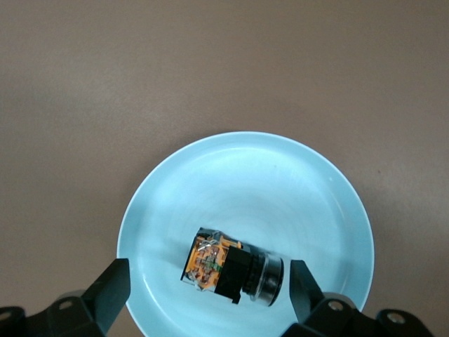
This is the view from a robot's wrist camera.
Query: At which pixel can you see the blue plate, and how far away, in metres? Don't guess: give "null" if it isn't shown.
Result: column 246, row 175, 0.206 m
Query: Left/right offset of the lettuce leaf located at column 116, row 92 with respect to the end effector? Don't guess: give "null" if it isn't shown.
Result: null
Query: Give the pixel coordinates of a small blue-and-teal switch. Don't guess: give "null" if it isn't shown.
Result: null
